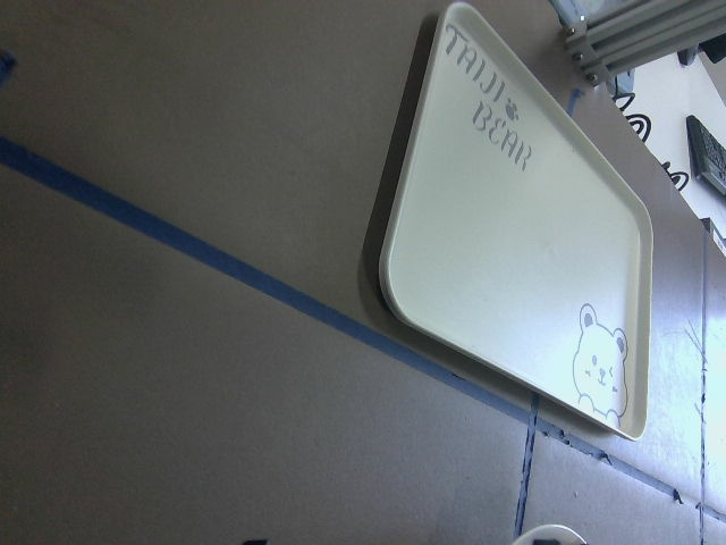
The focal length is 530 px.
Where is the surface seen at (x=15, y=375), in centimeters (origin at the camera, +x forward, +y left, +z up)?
(19.3, 12.8, -3.7)

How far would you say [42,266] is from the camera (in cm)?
20.4

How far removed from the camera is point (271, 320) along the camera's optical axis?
26.9 centimetres

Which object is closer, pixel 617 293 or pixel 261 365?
pixel 261 365

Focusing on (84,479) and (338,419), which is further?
(338,419)

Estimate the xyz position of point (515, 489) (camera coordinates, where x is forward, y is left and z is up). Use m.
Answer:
(0.387, -0.112, -0.157)

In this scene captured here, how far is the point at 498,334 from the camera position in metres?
0.395

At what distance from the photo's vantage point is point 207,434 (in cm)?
23.9

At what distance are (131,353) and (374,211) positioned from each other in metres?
0.165

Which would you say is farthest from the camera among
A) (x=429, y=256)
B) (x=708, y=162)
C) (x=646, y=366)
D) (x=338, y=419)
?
(x=708, y=162)

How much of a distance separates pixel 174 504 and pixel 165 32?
0.216 m

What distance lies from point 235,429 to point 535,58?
0.432 metres

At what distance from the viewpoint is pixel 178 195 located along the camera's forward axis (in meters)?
0.245

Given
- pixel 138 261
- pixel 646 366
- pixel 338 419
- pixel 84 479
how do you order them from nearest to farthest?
pixel 84 479 → pixel 138 261 → pixel 338 419 → pixel 646 366

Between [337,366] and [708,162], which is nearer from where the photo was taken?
[337,366]

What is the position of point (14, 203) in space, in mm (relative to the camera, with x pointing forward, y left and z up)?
(200, 133, 27)

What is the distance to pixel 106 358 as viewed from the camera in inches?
8.46

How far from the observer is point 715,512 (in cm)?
66.4

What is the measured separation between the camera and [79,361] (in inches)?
8.20

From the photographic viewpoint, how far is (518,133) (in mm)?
455

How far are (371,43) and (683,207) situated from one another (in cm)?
58.7

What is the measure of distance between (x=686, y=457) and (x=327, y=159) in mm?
583

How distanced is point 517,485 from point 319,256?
9.32 inches
